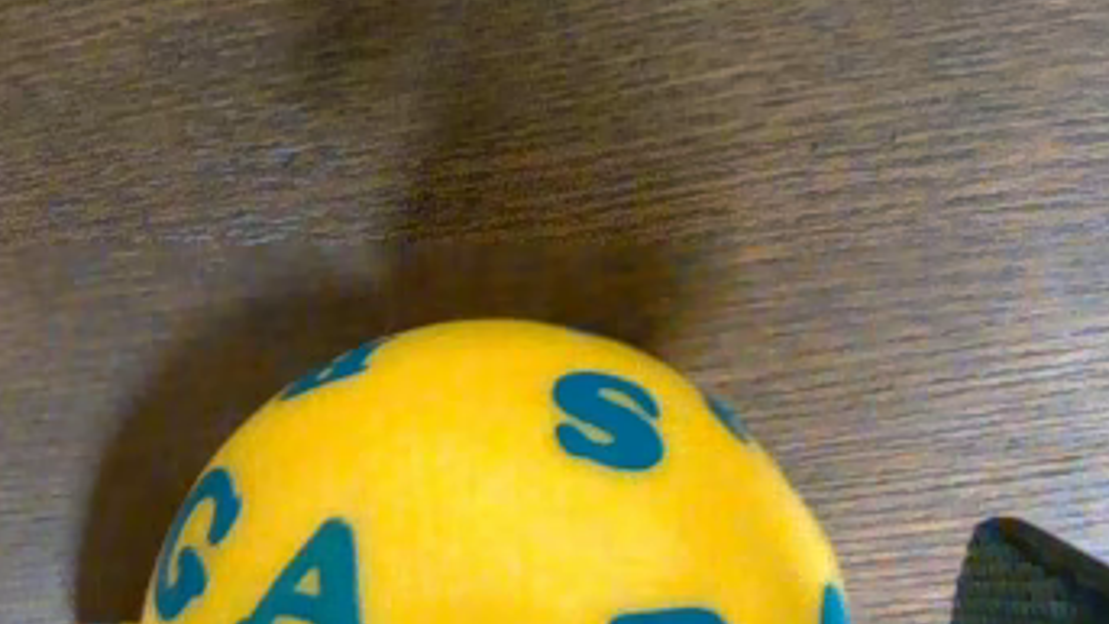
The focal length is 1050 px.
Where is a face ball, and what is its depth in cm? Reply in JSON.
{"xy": [502, 590], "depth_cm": 7.7}
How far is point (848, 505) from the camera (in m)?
0.128
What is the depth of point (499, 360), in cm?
9.2
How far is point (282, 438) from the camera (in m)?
0.090
